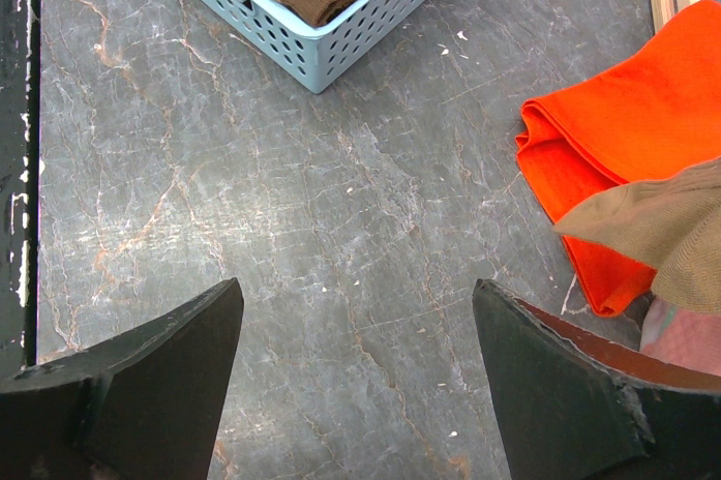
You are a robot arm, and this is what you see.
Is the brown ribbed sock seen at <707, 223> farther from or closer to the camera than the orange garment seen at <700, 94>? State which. closer
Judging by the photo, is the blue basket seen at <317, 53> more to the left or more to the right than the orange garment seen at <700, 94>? left
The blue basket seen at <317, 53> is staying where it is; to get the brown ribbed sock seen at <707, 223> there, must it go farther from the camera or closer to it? farther
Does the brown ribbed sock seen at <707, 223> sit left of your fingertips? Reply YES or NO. NO.
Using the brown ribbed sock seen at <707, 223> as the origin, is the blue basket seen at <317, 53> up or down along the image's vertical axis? up
